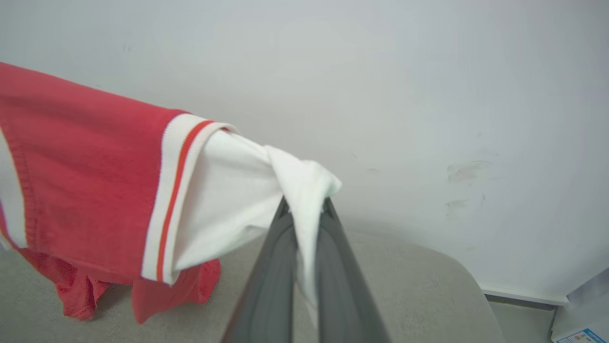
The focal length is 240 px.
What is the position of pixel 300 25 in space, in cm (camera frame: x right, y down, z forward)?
(-0.5, -24.7, 40.1)

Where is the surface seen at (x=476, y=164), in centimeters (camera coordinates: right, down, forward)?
(37.7, -0.9, 50.1)

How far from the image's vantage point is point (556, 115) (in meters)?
0.424

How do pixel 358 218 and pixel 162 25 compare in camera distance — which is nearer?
pixel 162 25

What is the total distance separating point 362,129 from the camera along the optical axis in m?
0.490

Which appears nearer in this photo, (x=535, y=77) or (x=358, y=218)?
(x=535, y=77)

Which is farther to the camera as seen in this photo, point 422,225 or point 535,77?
point 422,225

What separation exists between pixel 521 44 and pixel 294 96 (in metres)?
0.402

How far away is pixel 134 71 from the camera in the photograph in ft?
1.578

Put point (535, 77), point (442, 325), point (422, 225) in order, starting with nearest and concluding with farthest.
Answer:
point (442, 325)
point (535, 77)
point (422, 225)

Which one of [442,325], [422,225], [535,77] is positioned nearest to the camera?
[442,325]

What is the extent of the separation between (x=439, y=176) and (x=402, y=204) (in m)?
0.109

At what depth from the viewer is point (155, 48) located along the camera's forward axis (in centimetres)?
45.1

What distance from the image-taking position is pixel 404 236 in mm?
643

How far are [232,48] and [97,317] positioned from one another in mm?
461

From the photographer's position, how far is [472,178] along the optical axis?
1.708ft

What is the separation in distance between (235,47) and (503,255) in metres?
0.865

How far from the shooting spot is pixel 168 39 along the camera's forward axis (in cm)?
43.9

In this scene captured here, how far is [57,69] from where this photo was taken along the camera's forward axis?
499 millimetres

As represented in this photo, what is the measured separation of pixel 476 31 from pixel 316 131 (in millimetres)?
325

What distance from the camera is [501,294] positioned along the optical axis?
66.4cm

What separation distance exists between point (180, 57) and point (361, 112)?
37.6 cm

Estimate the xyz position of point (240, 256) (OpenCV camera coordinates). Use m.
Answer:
(-0.103, 0.143, 0.377)
